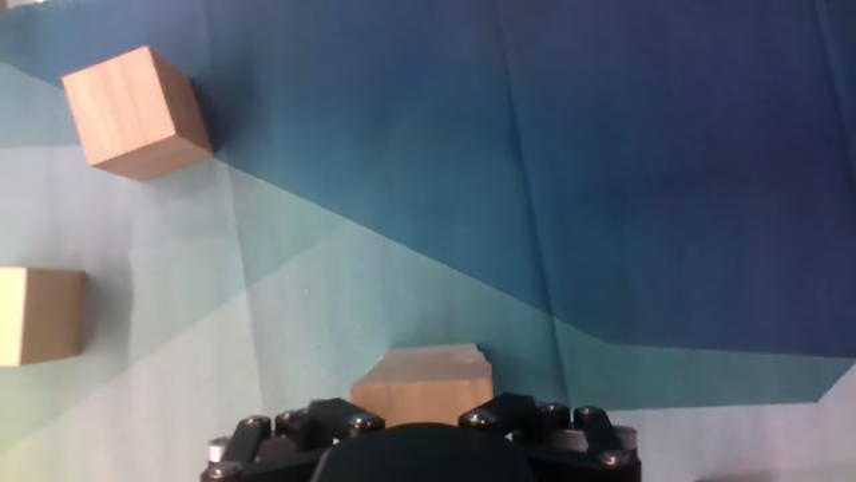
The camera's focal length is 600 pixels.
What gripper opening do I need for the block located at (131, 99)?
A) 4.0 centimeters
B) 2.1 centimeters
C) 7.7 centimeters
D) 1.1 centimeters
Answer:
C
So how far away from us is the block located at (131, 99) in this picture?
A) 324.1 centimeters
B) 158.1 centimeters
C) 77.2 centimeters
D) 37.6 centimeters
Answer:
D
